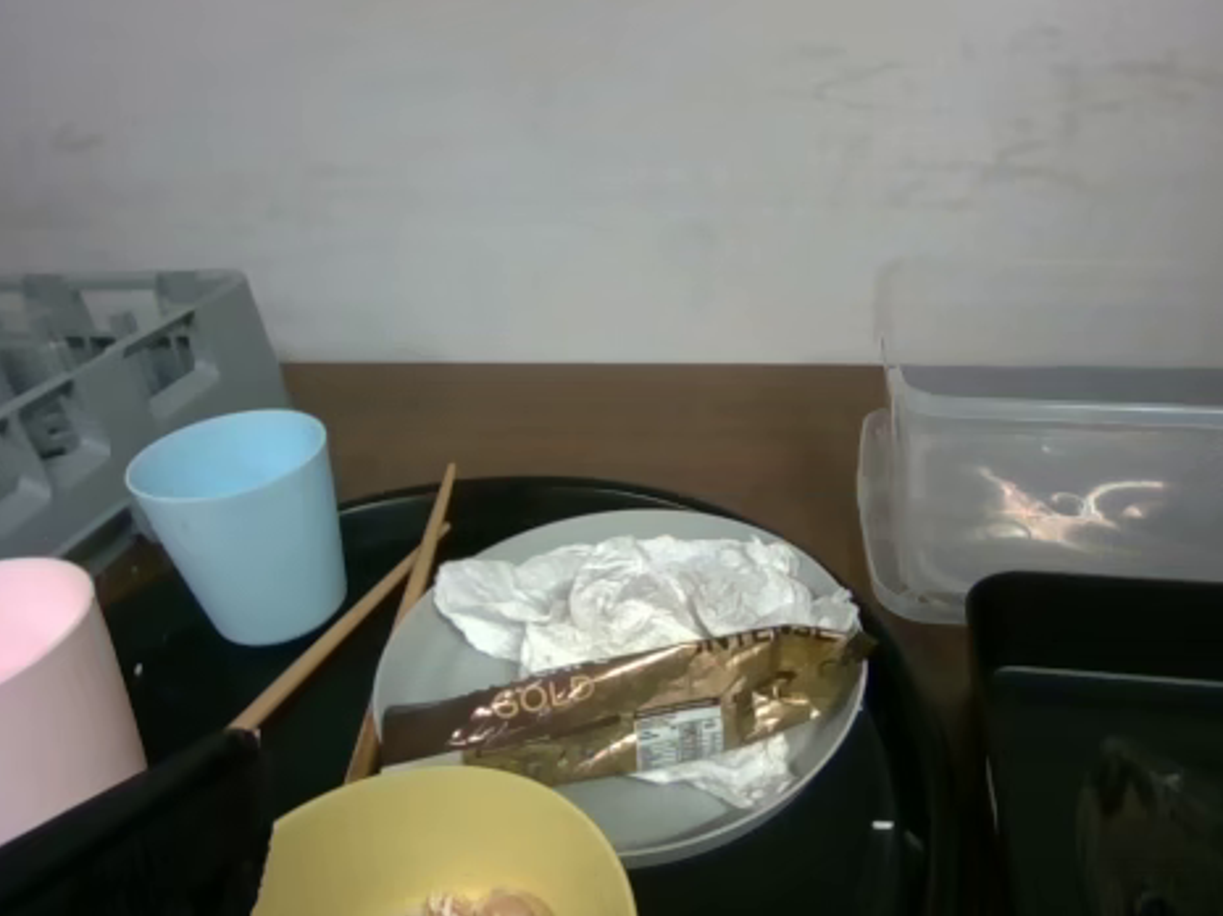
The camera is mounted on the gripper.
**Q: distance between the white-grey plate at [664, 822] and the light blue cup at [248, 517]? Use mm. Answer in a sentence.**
The actual distance between the white-grey plate at [664, 822] and the light blue cup at [248, 517] is close to 196 millimeters.

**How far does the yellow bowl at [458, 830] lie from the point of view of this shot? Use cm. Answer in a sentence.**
In camera coordinates, the yellow bowl at [458, 830] has a depth of 24.5 centimeters.

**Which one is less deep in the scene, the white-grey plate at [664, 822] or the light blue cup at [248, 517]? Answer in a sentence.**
Comparing the white-grey plate at [664, 822] with the light blue cup at [248, 517], the nearer to the camera is the white-grey plate.

